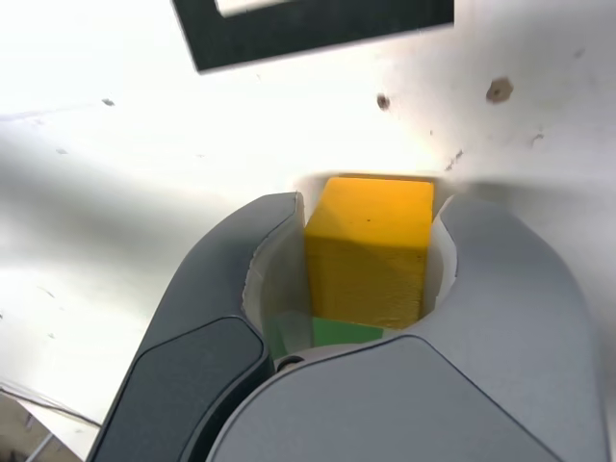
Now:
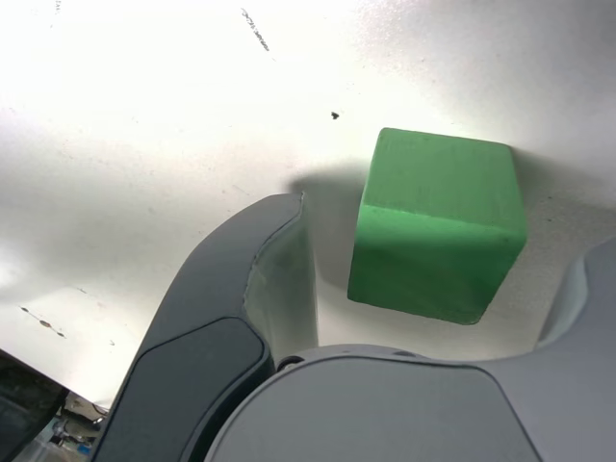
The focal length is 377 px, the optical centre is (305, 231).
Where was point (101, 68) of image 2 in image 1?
[162, 196]
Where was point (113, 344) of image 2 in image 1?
[52, 336]
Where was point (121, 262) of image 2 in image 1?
[103, 289]
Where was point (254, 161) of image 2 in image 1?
hidden
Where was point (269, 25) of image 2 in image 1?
hidden
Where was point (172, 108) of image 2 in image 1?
[200, 232]
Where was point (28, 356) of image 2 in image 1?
out of view
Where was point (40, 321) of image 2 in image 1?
out of view
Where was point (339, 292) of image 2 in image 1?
hidden
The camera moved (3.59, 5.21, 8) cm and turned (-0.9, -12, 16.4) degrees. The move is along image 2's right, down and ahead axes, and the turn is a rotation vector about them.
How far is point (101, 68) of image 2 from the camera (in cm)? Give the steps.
In image 1: (162, 196)
Lens distortion: small
With the camera's turn undone = (162, 196) rotated by (0.9, 12, -16.4) degrees = (241, 221)
Shift in y = 221 - 68 = 153 px
Pixels from centre = 221 - 231 = -10 px
Depth = (focal length * move down - pixels from centre * move ahead) / shift = (377 * 5.21 - (-10) * 8) / 153 = (1964.17 - (-80)) / 153 = 2044.17 / 153 = 13.4 cm
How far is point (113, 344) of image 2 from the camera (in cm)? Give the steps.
In image 1: (52, 336)
Lens distortion: small
With the camera's turn undone = (52, 336) rotated by (0.9, 12, -16.4) degrees = (187, 370)
Shift in x = 187 - 113 = 74 px
Pixels from centre = 187 - 305 = -118 px
Depth = (focal length * move right - pixels from centre * move ahead) / shift = (377 * 3.59 - (-118) * 8) / 74 = (1353.43 - (-944)) / 74 = 2297.43 / 74 = 31.0 cm
